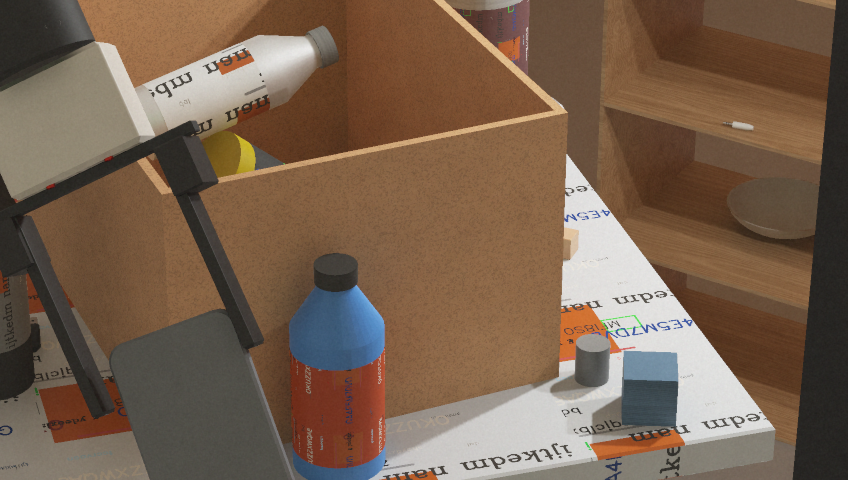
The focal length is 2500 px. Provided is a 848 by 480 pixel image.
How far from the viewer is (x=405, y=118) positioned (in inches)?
79.85

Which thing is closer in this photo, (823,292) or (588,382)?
(588,382)

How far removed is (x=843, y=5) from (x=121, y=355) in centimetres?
116.5

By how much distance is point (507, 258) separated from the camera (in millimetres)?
1792

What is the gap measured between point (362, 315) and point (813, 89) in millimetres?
1840

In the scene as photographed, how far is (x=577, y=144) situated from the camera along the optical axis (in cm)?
425.0

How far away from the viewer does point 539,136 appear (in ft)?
5.75

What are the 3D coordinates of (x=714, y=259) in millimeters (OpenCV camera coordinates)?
(402, 27, 3457)

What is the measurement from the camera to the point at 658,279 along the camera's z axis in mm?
1989

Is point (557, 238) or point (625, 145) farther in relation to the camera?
point (625, 145)

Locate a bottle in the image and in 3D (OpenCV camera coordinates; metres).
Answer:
[235,82], at (-0.140, -0.117, 1.851)

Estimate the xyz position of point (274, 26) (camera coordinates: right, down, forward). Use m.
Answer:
(-0.125, -0.178, 2.083)

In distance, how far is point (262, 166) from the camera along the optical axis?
1.85m

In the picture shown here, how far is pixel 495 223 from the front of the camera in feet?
5.82

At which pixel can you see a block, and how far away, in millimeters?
[649,388], 1791 millimeters

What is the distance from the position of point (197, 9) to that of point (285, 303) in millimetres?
403

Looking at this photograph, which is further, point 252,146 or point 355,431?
point 252,146

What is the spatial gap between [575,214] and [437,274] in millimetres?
334

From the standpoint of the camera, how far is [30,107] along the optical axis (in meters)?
1.27
